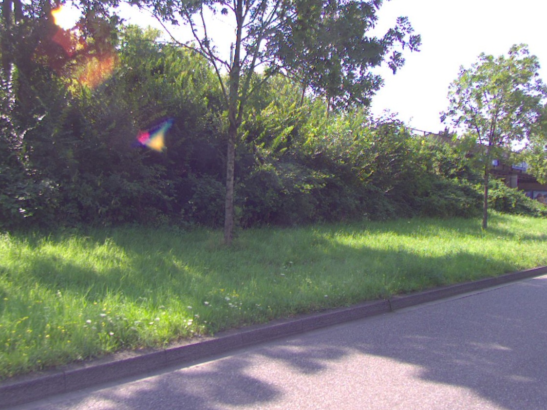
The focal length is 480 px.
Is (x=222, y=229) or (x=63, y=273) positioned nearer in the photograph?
(x=63, y=273)

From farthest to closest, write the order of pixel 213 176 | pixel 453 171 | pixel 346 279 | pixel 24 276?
pixel 453 171
pixel 213 176
pixel 346 279
pixel 24 276

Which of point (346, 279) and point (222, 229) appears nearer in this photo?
point (346, 279)

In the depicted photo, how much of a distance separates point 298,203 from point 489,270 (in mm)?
6299

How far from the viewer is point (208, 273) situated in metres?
7.90

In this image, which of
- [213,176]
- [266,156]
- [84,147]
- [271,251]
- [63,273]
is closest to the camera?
[63,273]

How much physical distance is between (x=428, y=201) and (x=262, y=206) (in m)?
11.6

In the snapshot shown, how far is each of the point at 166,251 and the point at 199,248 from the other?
3.41 ft

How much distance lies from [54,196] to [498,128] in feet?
58.1

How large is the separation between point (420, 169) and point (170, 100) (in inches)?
602

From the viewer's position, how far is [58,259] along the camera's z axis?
765 centimetres

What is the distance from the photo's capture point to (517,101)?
2277 cm

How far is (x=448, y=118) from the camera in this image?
22.3 metres

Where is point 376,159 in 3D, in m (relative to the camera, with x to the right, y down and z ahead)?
(4.24, -1.85, 21.43)

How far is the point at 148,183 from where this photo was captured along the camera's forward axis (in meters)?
12.7

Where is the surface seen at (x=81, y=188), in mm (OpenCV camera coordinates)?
(-4559, -381, 10947)

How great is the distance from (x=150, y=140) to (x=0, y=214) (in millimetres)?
4090

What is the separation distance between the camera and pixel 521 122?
23.6 m

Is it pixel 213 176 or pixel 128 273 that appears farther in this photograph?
pixel 213 176

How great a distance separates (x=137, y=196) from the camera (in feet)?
40.7

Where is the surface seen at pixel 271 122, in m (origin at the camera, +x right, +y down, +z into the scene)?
(-0.11, -2.69, 16.58)

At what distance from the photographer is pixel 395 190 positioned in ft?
72.4

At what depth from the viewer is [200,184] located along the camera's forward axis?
44.7 feet
